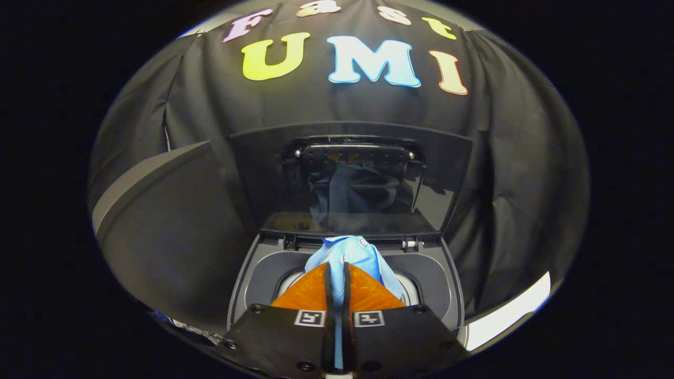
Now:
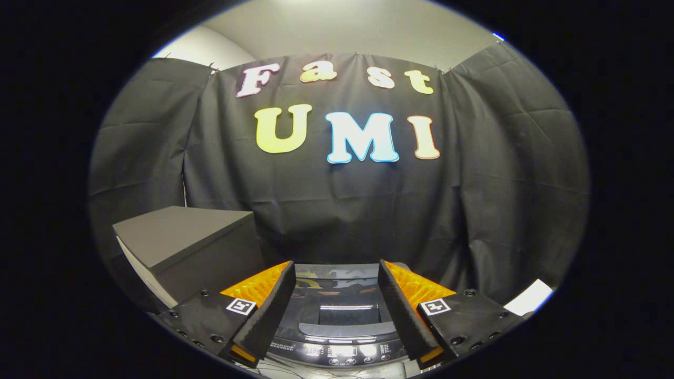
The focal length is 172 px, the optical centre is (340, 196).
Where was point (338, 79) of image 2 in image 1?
[342, 12]
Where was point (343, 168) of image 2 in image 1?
[349, 89]
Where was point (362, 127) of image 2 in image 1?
[374, 50]
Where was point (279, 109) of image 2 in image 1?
[270, 41]
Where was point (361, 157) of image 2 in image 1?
[373, 77]
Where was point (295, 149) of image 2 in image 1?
[288, 72]
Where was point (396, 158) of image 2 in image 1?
[417, 84]
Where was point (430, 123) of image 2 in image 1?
[456, 62]
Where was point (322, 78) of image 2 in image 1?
[323, 11]
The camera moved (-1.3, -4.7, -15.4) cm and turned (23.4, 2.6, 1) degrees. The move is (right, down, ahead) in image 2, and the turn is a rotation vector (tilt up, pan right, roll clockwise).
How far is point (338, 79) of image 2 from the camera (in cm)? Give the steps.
In image 1: (342, 12)
Lens distortion: too large to triangulate
Depth by eye ~ 80.4 cm
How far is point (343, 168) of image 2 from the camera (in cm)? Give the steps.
In image 1: (349, 89)
Lens distortion: too large to triangulate
Depth by eye ~ 82.0 cm
